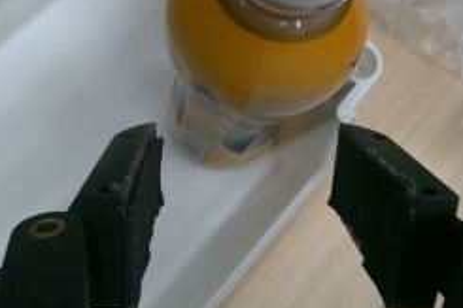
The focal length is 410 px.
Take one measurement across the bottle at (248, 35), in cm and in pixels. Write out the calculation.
Physical span ≈ 5.3 cm
Edges: (169, 35), (365, 35)
Span in the image = 365 - 169 = 196 px
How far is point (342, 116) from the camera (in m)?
0.159
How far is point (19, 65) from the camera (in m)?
0.235
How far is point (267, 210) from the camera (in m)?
0.216
